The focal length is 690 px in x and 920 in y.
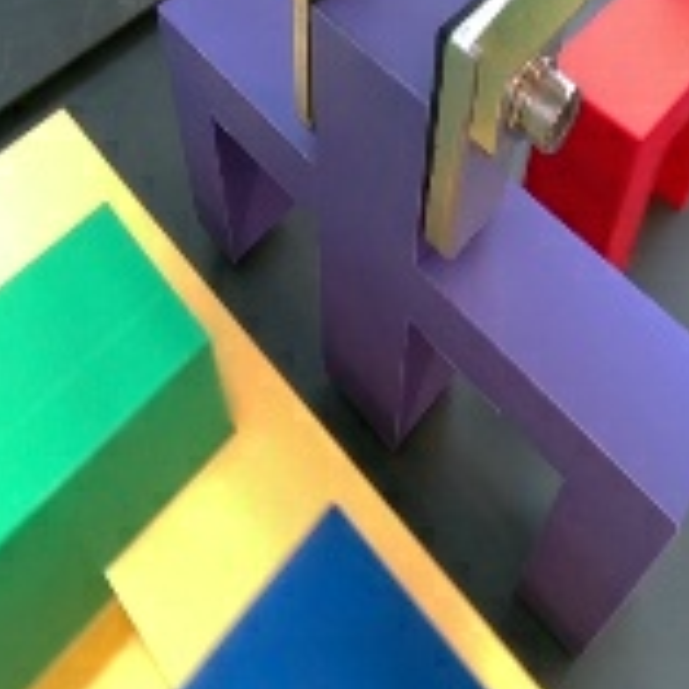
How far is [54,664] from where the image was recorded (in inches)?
5.57

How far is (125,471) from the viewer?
126 mm

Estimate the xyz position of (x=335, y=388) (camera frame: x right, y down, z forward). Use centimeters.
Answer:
(-0.3, 1.0, 21.9)

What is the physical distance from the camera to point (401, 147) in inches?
5.66

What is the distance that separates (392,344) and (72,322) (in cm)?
9.0

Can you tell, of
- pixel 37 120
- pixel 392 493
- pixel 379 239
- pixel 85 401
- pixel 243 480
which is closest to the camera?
pixel 85 401

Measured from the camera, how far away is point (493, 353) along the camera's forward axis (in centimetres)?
15.5

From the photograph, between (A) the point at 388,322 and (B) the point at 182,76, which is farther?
(B) the point at 182,76

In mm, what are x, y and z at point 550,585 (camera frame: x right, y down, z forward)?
(53, 46, 178)

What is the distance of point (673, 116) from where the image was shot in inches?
7.06

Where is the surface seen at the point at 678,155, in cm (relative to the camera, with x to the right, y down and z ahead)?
(11.6, -4.9, 23.4)

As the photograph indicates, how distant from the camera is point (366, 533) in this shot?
0.138 meters

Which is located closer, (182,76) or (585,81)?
(585,81)

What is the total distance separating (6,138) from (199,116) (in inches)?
4.00

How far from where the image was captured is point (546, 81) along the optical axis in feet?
0.392

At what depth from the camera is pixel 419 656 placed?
0.101m

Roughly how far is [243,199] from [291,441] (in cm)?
10.7

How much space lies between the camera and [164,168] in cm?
26.1

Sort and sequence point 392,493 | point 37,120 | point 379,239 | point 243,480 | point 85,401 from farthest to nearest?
1. point 37,120
2. point 392,493
3. point 379,239
4. point 243,480
5. point 85,401

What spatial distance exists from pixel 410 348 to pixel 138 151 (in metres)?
0.135

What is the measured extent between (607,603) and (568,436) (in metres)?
0.043
